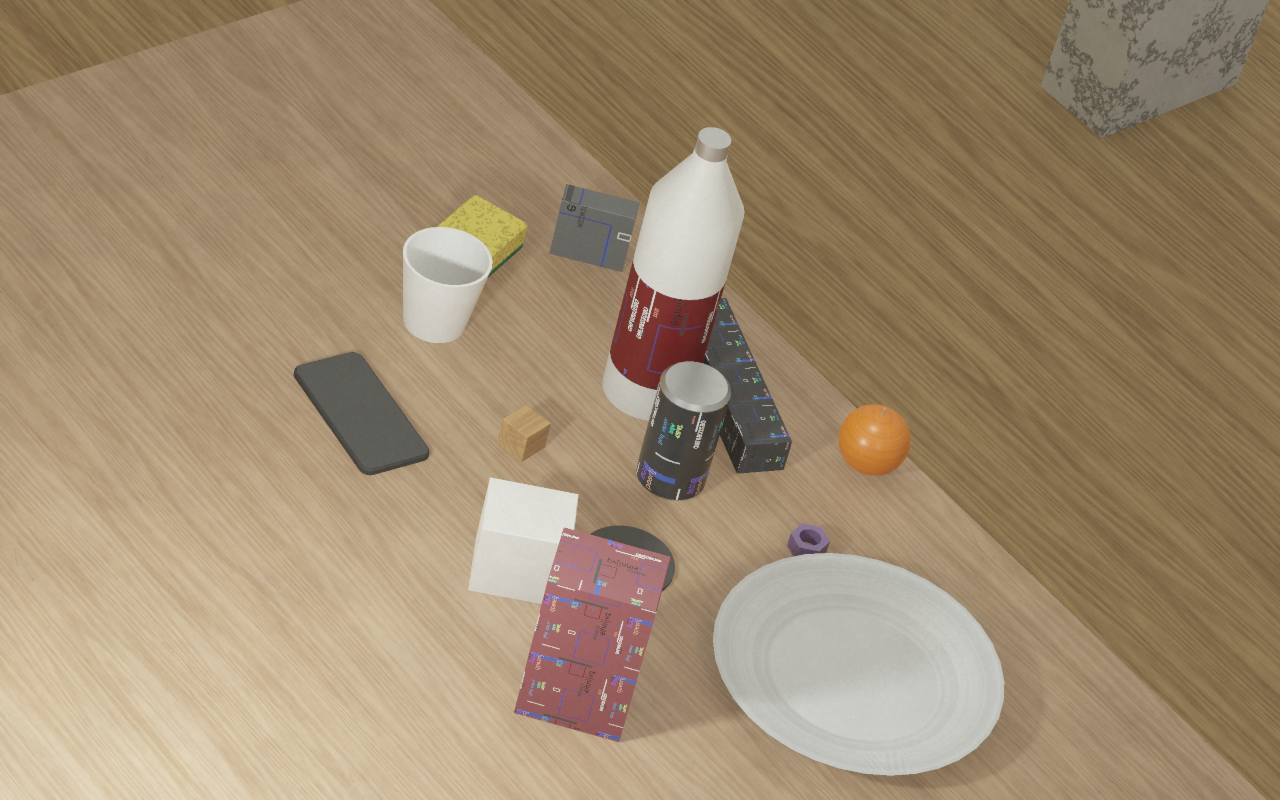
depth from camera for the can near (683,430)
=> Roughly 332 cm.
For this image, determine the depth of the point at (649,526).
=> Roughly 335 cm.
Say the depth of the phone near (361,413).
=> Roughly 337 cm.
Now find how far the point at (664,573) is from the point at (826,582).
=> Roughly 29 cm.
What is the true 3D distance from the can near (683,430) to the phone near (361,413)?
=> Roughly 30 cm.
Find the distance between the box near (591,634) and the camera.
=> Roughly 307 cm.
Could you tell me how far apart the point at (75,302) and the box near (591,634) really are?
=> Roughly 66 cm.
